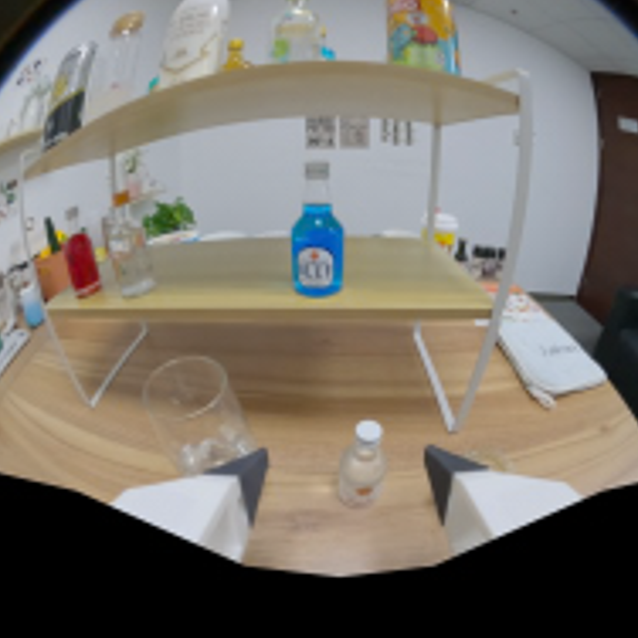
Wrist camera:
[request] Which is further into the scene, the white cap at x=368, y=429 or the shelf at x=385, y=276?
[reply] The shelf.
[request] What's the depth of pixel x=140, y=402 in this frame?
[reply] 33.2cm.
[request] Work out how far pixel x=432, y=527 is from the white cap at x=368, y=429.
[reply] 12.7cm.
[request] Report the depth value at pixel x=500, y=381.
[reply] 34.9cm.
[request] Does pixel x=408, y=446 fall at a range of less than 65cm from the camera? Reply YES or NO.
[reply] YES.
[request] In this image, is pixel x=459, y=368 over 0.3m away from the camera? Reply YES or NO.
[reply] YES.
